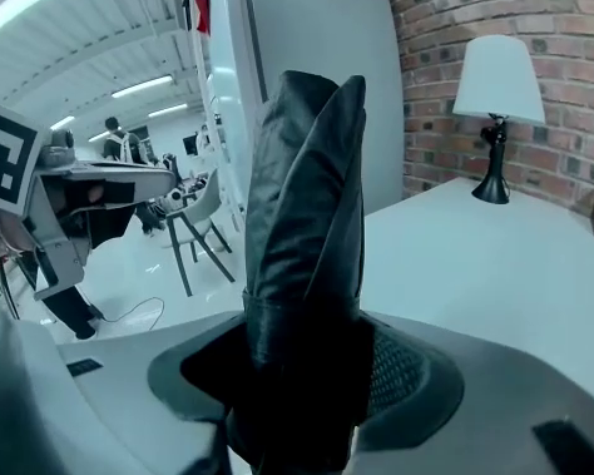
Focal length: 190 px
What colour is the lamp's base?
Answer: Black
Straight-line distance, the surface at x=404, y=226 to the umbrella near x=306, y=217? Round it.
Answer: around 30 cm
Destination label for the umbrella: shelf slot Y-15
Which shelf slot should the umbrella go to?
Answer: Slot Y-15
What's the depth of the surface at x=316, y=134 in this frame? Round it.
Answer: around 7 cm
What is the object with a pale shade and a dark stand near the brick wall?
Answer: It is a table lamp.
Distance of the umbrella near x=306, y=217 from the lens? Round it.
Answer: around 7 cm
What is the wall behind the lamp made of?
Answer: Brick
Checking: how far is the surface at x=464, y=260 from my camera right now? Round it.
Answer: around 20 cm
